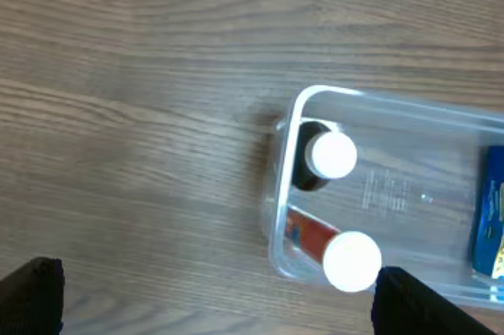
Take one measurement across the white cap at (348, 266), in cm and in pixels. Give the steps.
True size ~ 3.5 cm
Edge pixels: (338, 289), (365, 234)
Size in pixels = sqrt((365 - 338)**2 + (289 - 234)**2) = 61 px
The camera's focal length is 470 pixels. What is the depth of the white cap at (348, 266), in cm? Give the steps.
Distance = focal length * true size / size in pixels = 470 * 3.5 / 61 = 27.0 cm
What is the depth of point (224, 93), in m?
0.410
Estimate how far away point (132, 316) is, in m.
0.386
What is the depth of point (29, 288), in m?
0.080
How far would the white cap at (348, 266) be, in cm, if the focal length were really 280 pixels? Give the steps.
Distance = focal length * true size / size in pixels = 280 * 3.5 / 61 = 16.1 cm
